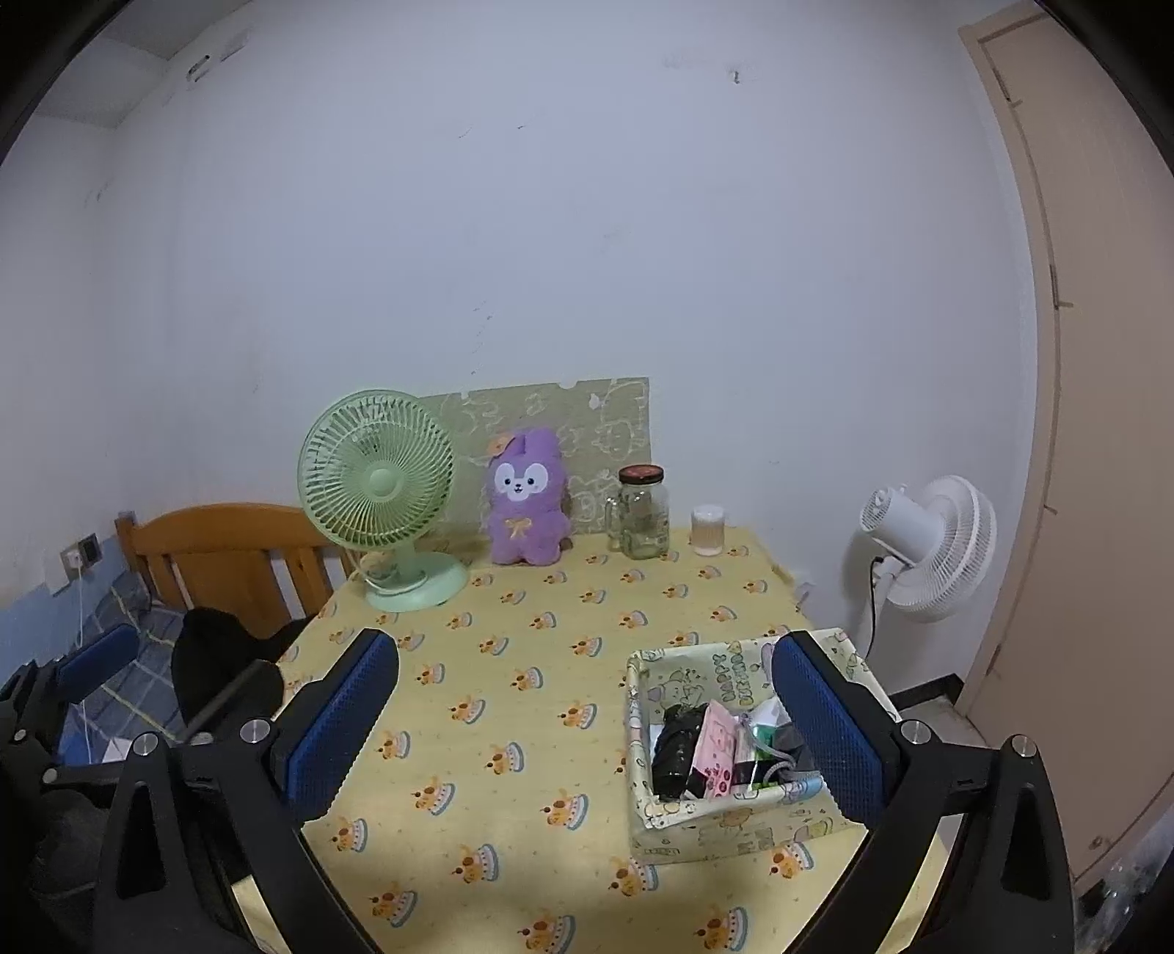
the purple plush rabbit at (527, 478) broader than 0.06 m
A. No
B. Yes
B
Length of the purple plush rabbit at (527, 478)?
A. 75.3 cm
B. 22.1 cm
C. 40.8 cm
B
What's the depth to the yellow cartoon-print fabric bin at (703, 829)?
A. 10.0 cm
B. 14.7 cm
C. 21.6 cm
C
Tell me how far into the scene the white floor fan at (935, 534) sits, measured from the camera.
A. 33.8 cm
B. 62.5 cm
B
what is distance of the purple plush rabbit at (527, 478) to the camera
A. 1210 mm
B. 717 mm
B
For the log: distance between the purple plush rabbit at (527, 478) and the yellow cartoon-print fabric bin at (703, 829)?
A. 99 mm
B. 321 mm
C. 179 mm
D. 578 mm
D
